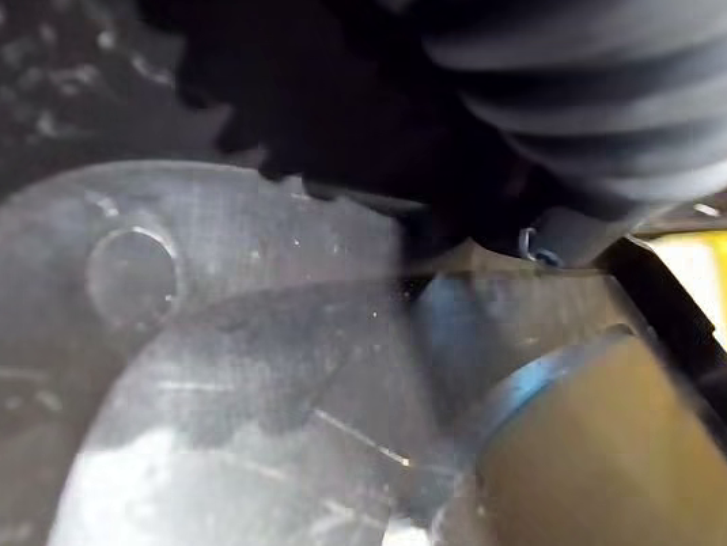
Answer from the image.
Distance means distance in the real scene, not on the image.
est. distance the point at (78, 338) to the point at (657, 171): 0.094 m
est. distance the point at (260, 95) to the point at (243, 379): 0.052 m
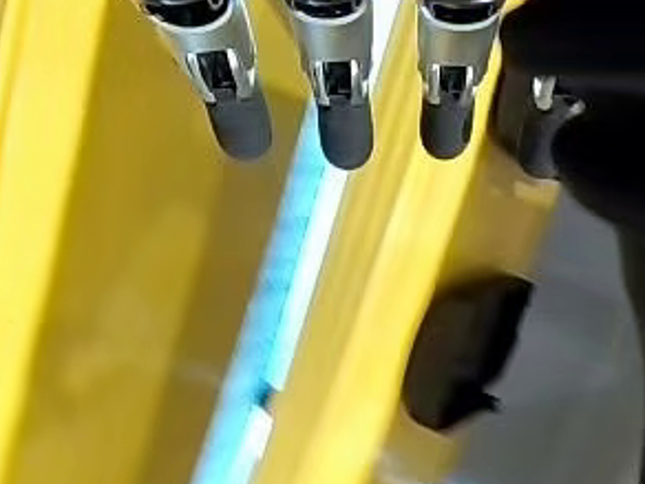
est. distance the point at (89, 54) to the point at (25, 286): 0.151 m
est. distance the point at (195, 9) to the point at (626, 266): 0.094 m
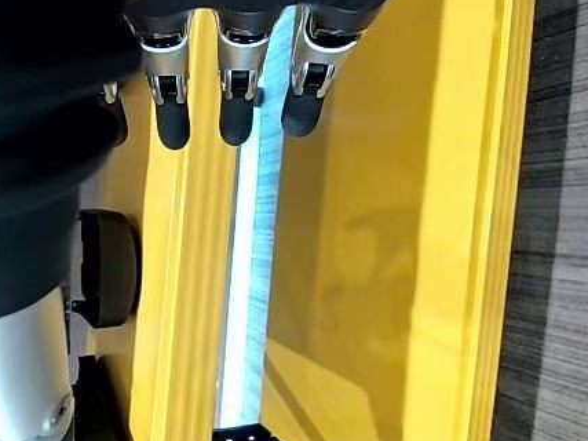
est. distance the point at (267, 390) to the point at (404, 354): 0.300 m
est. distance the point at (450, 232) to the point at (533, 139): 0.188 m
